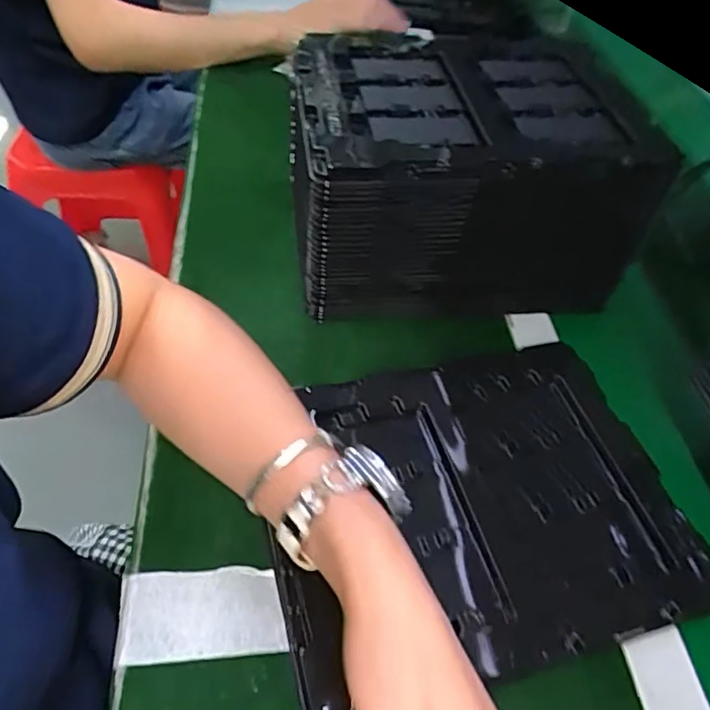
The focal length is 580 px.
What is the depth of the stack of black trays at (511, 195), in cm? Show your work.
Edge pixels: (291, 163), (682, 163)
Physical size ≈ 35.3 cm
Apparent size = 682 − 291 = 391 px
Distance from the camera = focal length × physical size / apparent size = 580 × 35.3 / 391 = 52.4 cm
